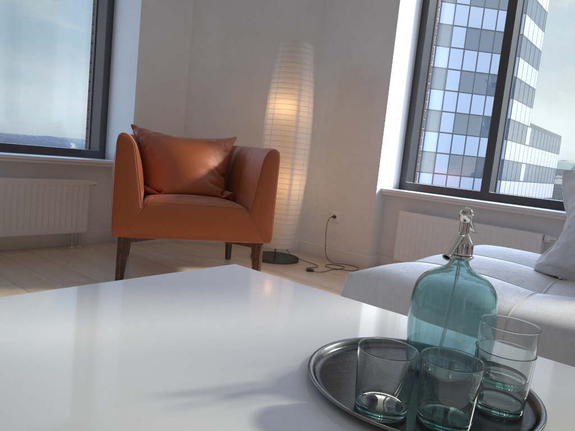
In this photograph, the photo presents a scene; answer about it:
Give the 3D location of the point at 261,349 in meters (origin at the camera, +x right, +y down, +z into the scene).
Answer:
(-0.04, 0.22, 0.80)

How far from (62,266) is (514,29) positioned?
323 cm

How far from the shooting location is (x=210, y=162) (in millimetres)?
3031

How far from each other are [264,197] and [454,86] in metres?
1.85

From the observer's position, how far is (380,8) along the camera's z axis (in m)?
3.55

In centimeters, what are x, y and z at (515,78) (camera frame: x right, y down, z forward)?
(157, -94, 342)

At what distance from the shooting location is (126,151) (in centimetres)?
252

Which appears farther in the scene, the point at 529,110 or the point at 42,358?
the point at 529,110

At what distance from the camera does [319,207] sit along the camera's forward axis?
12.9ft

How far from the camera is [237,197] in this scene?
119 inches

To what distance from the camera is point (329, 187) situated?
3.86 m

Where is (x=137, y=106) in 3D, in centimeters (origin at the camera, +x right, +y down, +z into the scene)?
(-106, -77, 353)

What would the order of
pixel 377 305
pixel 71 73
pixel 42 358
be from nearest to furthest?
pixel 42 358 → pixel 377 305 → pixel 71 73

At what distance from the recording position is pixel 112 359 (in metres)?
0.71

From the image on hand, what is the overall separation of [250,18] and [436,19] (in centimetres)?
141

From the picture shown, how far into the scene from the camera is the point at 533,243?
2.99 meters

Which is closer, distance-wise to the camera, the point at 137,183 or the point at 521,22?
the point at 137,183

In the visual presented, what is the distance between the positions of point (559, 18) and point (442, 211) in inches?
57.1

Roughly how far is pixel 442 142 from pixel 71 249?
2.76 m

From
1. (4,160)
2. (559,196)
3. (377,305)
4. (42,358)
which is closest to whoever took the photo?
(42,358)

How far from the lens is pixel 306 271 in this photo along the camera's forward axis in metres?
3.38

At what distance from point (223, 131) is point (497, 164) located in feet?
6.68

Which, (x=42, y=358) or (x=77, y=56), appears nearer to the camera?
(x=42, y=358)
